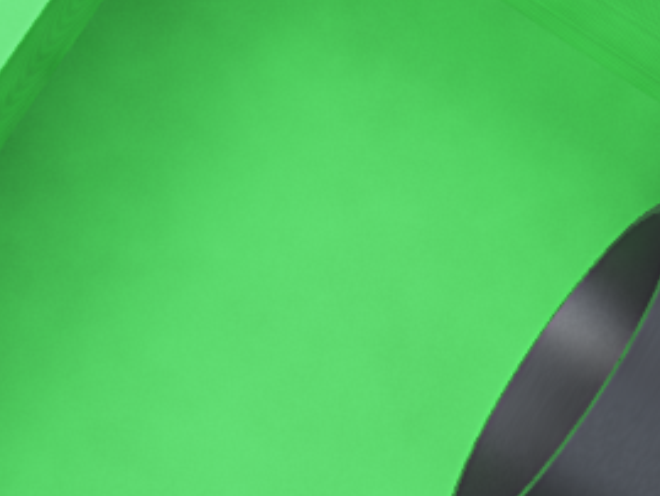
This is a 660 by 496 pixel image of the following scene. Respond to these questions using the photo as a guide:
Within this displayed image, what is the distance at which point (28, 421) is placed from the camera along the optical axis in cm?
41.9

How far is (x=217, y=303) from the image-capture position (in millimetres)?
430

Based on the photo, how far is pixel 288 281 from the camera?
434 mm

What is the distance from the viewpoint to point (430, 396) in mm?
435

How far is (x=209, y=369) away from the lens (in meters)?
0.43
